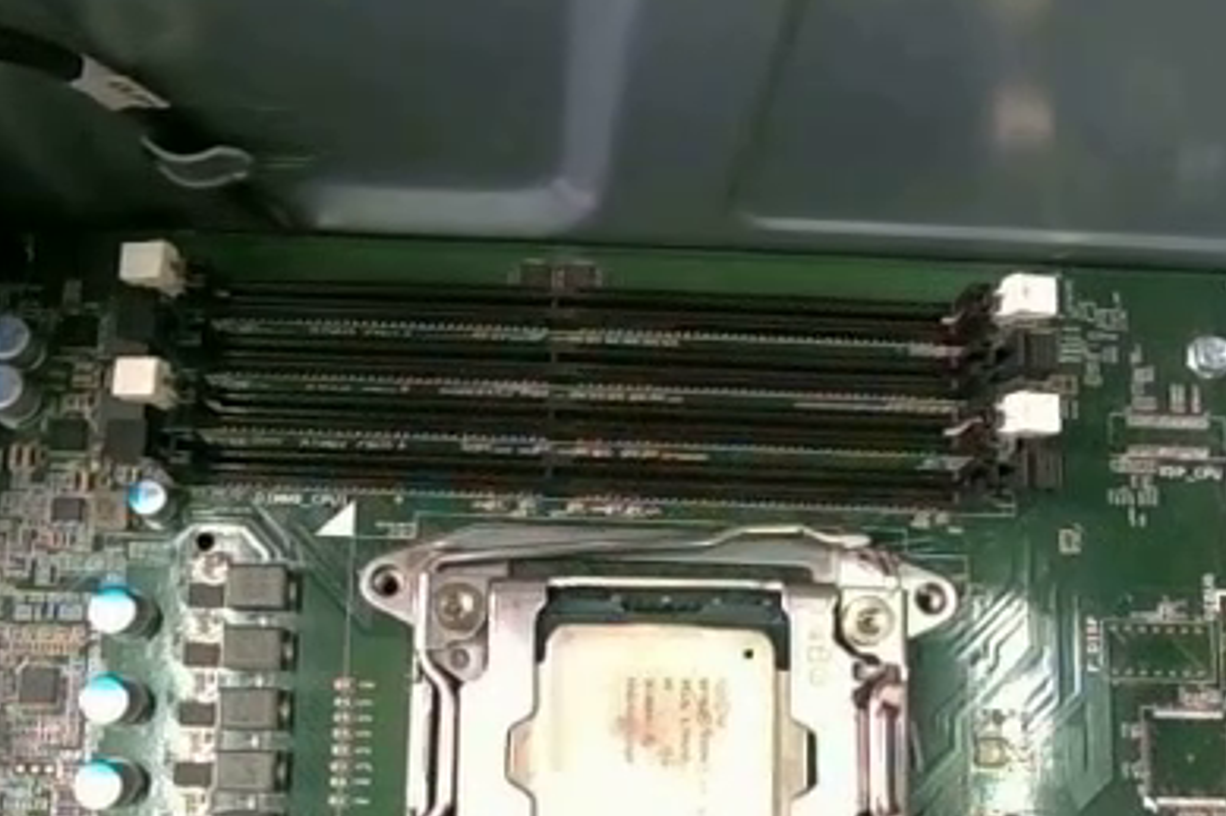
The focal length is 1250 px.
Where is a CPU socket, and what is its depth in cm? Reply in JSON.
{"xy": [660, 773], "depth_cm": 20.4}
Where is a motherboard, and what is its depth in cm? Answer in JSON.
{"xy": [408, 666], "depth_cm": 21.3}
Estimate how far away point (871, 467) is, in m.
0.219
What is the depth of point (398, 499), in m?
0.218
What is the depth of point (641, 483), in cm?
21.5
